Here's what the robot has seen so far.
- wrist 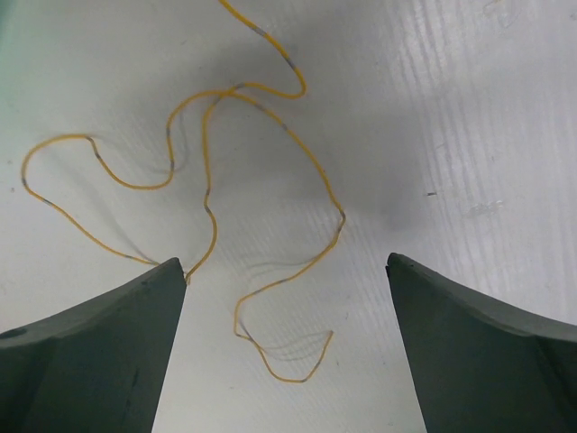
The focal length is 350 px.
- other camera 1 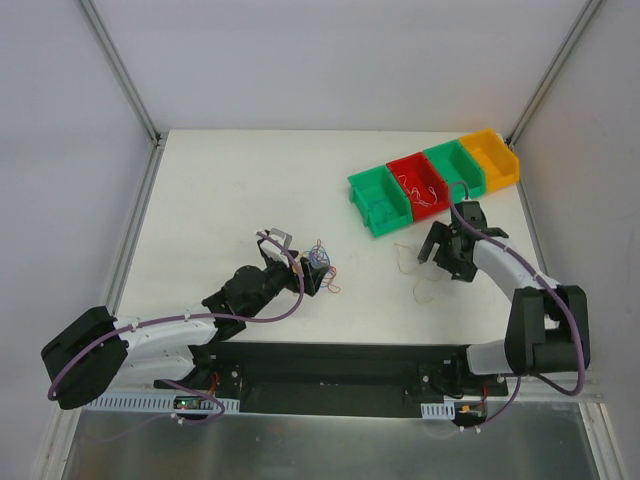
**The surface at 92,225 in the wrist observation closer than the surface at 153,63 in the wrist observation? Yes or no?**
No

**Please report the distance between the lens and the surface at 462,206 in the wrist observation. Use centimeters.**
15.6

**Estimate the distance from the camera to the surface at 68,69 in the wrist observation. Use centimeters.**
15.3

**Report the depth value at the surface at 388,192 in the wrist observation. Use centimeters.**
15.8

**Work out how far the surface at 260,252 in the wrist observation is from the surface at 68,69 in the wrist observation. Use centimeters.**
12.1

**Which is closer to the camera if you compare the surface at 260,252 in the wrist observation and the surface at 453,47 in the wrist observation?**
surface at 453,47 in the wrist observation

